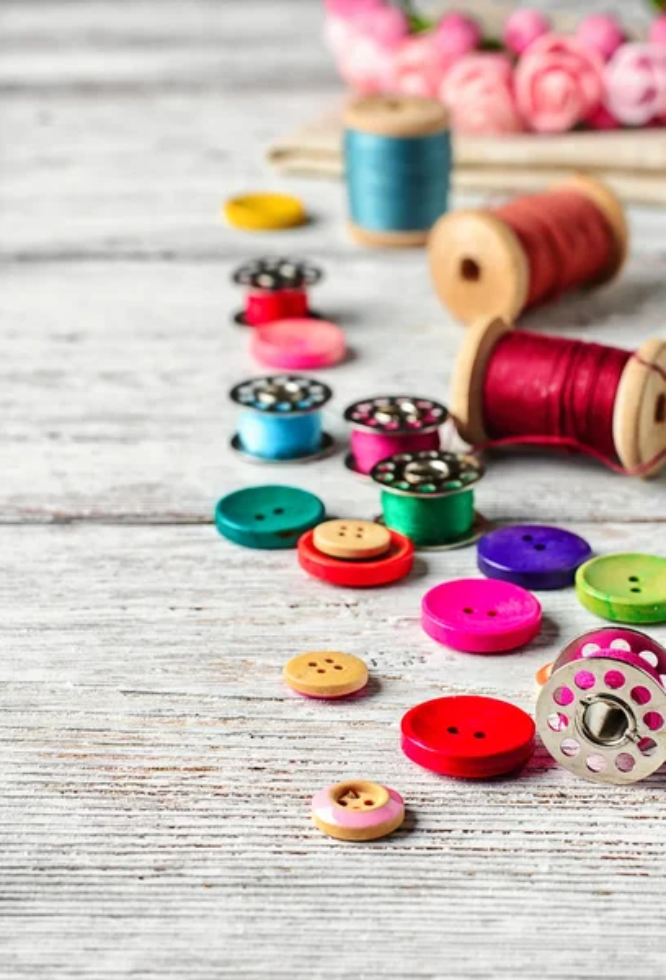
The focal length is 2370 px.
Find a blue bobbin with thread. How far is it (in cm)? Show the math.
Position in the image: (395, 169)
Edges: (392, 245), (399, 95)
Size in pixels = √((399 − 392)² + (245 − 95)²) = 150 px
Actual size ≈ 3.7 cm
Depth = focal length × actual size ÷ size in pixels = 2370 × 3.7 ÷ 150 = 58.5 cm
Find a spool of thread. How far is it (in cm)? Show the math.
Position in the image: (528, 250)
Edges: (433, 281), (624, 218)
Size in pixels = √((624 − 433)² + (281 − 218)²) = 201 px
Actual size ≈ 4.5 cm
Depth = focal length × actual size ÷ size in pixels = 2370 × 4.5 ÷ 201 = 53.1 cm
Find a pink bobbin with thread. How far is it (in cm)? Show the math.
Position in the image: (392, 428)
Edges: (350, 441), (446, 410)
Size in pixels = √((446 − 350)² + (441 − 410)²) = 101 px
Actual size ≈ 2.0 cm
Depth = focal length × actual size ÷ size in pixels = 2370 × 2.0 ÷ 101 = 46.9 cm
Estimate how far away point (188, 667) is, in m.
0.408
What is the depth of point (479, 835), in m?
0.370
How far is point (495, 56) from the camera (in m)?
0.655
